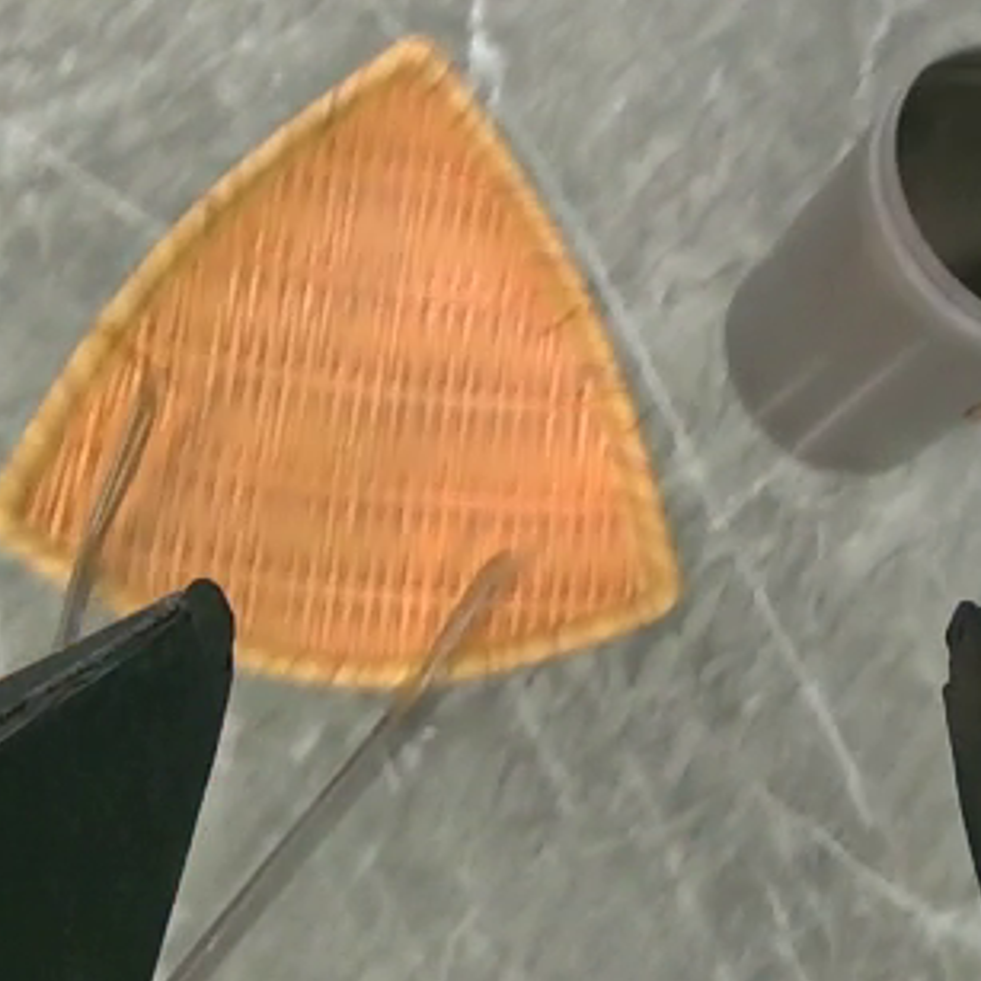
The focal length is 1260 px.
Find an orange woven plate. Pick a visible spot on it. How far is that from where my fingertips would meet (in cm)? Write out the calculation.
Where the fingertips would meet: at (585, 627), depth ≈ 14.9 cm
Orange woven plate: at (365, 333), depth ≈ 47.3 cm
Ahead = object depth - fingertip depth = 47.3 - 14.9 = 32.4 cm
Right of the fingertips ≈ -9.6 cm
Down from the fingertips ≈ -7.2 cm
Total distance = √(ahead² + right² + down²) = √(32.4² + (-9.6)² + (-7.2)²) = 34.6 cm
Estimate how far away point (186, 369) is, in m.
0.45
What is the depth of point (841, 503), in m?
0.52
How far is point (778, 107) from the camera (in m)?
0.56
